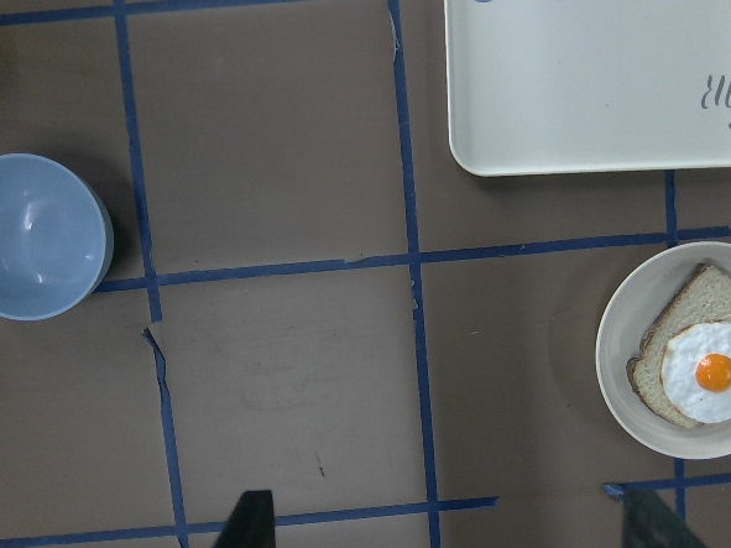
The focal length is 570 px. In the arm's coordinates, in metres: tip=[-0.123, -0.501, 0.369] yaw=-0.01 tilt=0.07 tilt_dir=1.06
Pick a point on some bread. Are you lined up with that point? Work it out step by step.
Bread: pixel (710, 297)
Going straight down, the gripper lands at: (401, 342)
Gap right in the picture ~ 0.278 m
Gap up in the picture ~ 0.036 m
Picture right, in the arm's axes = (cos(yaw), sin(yaw)) = (cos(-0.01), sin(-0.01)) = (1.000, -0.010)
Picture up, in the arm's axes = (-sin(yaw), cos(yaw)) = (0.010, 1.000)
Move = gap right * picture right + gap up * picture up = 0.278 * (1.000, -0.010) + 0.036 * (0.010, 1.000) = (0.278, 0.033) m
New position = tip + move = (-0.123, -0.501) + (0.278, 0.033) = (0.155, -0.468) m
Distance to move = sqrt(0.278**2 + 0.033**2) = 0.280 m
Lined up (within 0.02 m)? 0.280 >= 0.02, so no
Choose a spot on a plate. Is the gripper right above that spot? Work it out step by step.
Plate: pixel (636, 303)
Going straight down, the gripper lands at: (401, 342)
Gap right in the picture ~ 0.216 m
Gap up in the picture ~ 0.031 m
Picture right, in the arm's axes = (cos(yaw), sin(yaw)) = (cos(-0.01), sin(-0.01)) = (1.000, -0.010)
Picture up, in the arm's axes = (-sin(yaw), cos(yaw)) = (0.010, 1.000)
Move = gap right * picture right + gap up * picture up = 0.216 * (1.000, -0.010) + 0.031 * (0.010, 1.000) = (0.216, 0.029) m
New position = tip + move = (-0.123, -0.501) + (0.216, 0.029) = (0.093, -0.472) m
Distance to move = sqrt(0.216**2 + 0.029**2) = 0.218 m
Lined up (within 0.02 m)? 0.218 >= 0.02, so no
